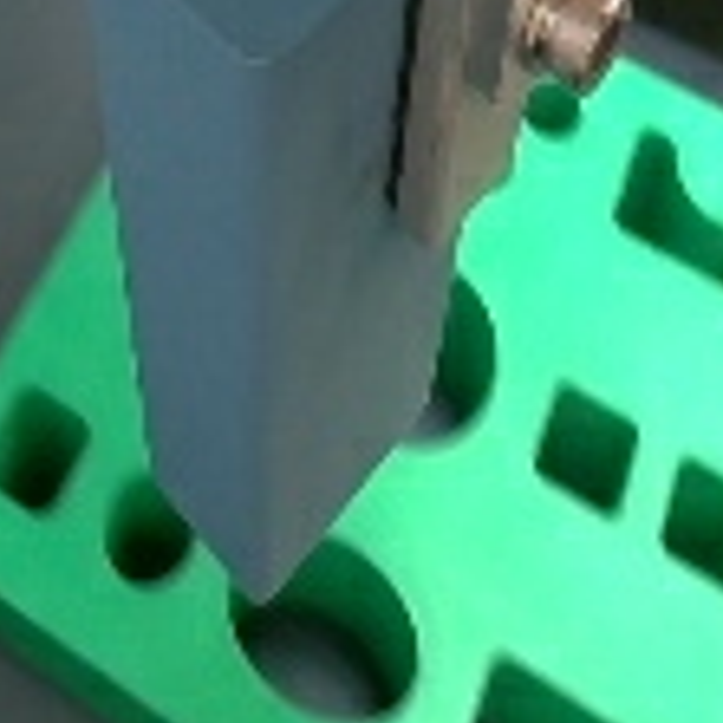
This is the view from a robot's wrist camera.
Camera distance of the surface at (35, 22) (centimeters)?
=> 41.8 cm
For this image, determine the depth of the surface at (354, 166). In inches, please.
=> 5.1 in
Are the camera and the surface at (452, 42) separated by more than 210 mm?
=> No
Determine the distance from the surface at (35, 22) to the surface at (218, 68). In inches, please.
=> 13.5 in
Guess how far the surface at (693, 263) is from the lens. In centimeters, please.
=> 36.3 cm
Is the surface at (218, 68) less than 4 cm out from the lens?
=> No
